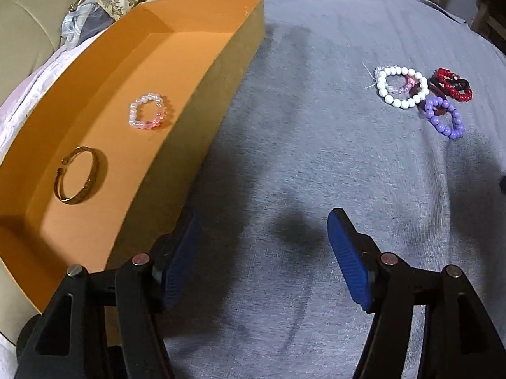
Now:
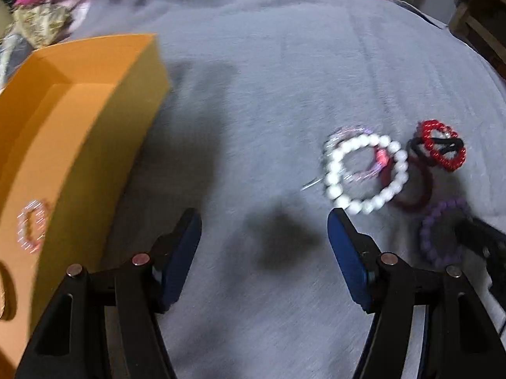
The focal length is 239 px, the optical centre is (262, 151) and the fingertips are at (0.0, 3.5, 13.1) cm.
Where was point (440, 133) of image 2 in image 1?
[451, 78]
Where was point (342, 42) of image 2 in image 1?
[379, 23]
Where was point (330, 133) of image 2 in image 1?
[376, 66]
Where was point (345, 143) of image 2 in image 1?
[387, 68]
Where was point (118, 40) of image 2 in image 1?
out of view
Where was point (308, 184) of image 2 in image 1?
[367, 86]
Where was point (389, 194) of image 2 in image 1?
[418, 98]
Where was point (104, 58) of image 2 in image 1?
[213, 11]
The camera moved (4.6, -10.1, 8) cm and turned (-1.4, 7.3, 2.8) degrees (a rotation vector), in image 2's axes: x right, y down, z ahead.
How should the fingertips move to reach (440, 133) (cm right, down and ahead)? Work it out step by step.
Same point in image 1: (451, 78)
Lens distortion: too large to triangulate
Depth ≈ 19.1 cm
Right of the camera ≈ 17.9 cm
Down from the camera ≈ -1.8 cm
From the fingertips = (right, down, depth) - fingertips = (17.9, -1.8, 19.1) - (0.0, 3.5, 13.1) = (17.9, -5.3, 6.0) cm
Between the fingers? no
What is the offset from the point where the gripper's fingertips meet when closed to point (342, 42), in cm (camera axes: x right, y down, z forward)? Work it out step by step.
Same point in image 1: (379, 23)
Lens distortion: too large to triangulate
Depth ≈ 27.9 cm
Right of the camera ≈ 10.5 cm
Down from the camera ≈ -14.4 cm
From the fingertips = (right, down, depth) - fingertips = (10.5, -14.4, 27.9) - (0.0, 3.5, 13.1) = (10.5, -17.9, 14.8) cm
Between the fingers? no
